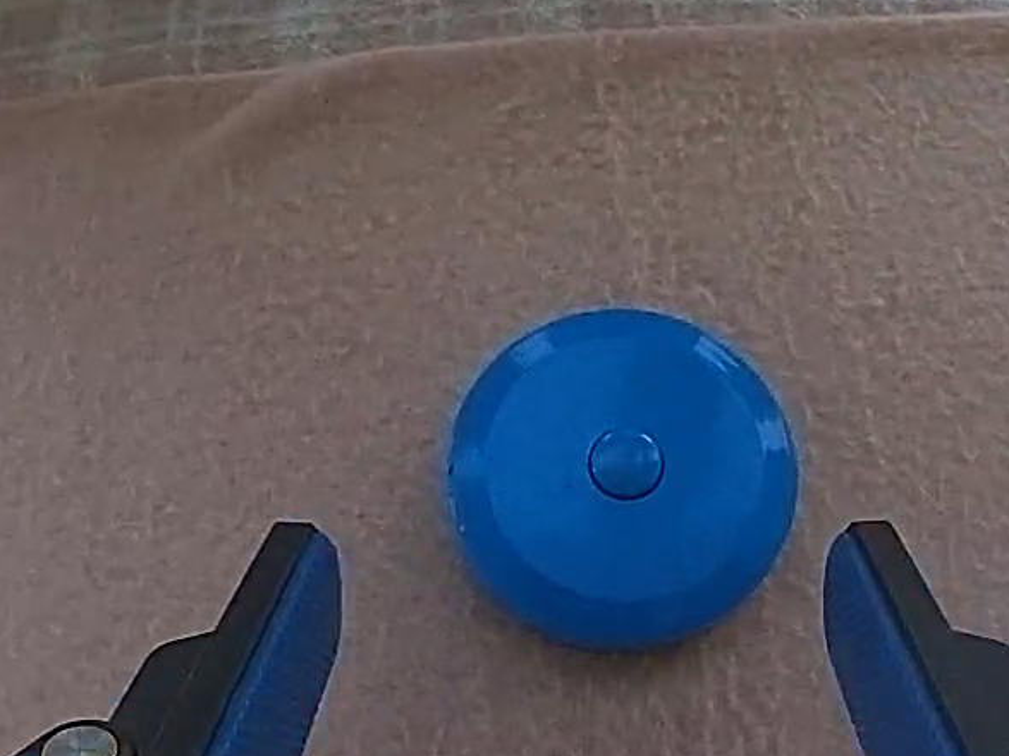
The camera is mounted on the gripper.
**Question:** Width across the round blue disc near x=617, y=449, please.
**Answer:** 1.9 inches

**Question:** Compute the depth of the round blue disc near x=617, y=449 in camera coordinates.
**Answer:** 5.7 inches

